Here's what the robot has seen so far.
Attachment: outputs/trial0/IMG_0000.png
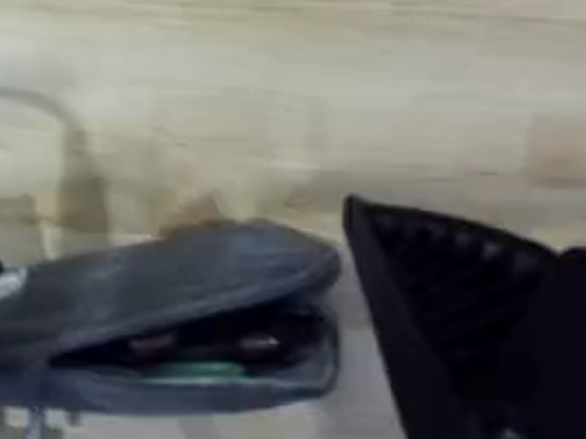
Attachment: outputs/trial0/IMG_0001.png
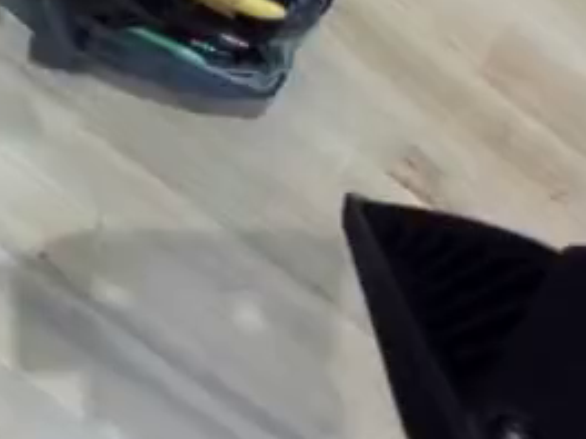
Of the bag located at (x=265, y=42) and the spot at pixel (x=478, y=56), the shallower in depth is the bag located at (x=265, y=42).
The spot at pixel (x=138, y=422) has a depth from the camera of 50.2 cm.
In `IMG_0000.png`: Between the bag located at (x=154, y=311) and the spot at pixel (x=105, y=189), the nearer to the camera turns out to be the bag located at (x=154, y=311).
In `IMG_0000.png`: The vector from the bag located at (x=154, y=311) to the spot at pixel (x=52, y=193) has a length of 12.1 cm.
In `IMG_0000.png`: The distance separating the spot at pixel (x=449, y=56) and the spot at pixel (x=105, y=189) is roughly 22.2 cm.
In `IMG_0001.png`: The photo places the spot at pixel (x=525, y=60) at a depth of 57.6 cm.
